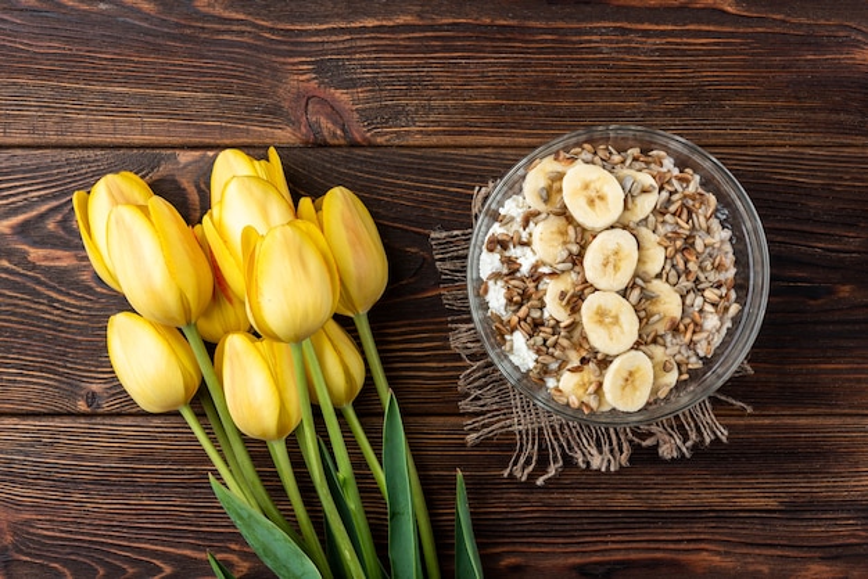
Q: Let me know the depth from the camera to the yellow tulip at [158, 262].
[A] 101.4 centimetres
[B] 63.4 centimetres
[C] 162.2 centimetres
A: [B] 63.4 centimetres
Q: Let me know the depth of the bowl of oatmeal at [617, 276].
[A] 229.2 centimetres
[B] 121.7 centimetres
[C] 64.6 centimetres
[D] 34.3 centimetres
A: [C] 64.6 centimetres
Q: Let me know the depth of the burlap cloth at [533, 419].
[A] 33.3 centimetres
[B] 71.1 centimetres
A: [B] 71.1 centimetres
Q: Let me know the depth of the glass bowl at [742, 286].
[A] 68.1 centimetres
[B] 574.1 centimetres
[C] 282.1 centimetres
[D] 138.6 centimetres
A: [A] 68.1 centimetres
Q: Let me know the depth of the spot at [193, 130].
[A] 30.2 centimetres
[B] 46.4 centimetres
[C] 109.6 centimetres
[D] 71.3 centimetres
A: [D] 71.3 centimetres
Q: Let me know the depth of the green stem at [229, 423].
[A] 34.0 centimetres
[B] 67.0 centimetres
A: [B] 67.0 centimetres
